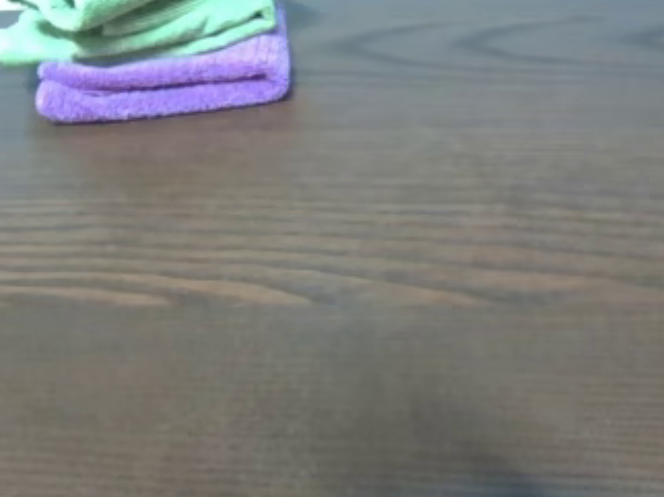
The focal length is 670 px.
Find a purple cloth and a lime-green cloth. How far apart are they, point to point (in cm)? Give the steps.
Purple cloth: at (240, 77), depth ≈ 40.5 cm
Lime-green cloth: at (139, 1), depth ≈ 37.8 cm
Gap across the image ≈ 6.4 cm
Depth gap = 40.5 - 37.8 = 2.7 cm
Distance = √(gap across the image² + depth gap²) = √(6.4² + 2.7²) = 6.9 cm
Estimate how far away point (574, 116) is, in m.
0.381
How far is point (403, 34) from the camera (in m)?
0.473
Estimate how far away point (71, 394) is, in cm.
26.0
